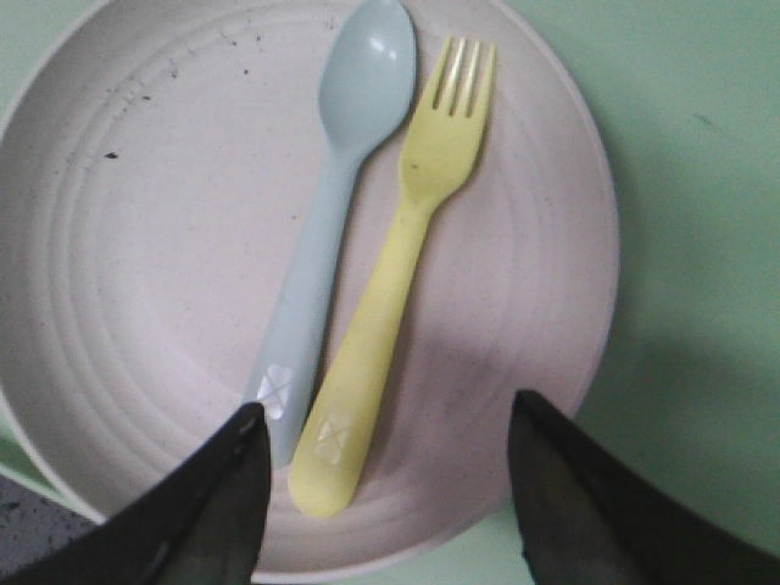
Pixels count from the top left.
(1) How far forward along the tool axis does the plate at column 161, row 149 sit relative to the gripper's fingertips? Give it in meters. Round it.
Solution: About 0.11 m.
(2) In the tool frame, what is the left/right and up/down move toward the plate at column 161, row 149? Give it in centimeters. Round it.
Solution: Move 8 cm left and 4 cm up.
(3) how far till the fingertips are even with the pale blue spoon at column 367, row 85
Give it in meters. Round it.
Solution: Approx. 0.11 m.
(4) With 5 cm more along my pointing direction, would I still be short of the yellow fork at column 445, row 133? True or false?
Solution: True.
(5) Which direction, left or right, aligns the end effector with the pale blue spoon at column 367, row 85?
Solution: From what I can see, left.
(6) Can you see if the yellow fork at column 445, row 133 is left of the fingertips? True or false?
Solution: False.
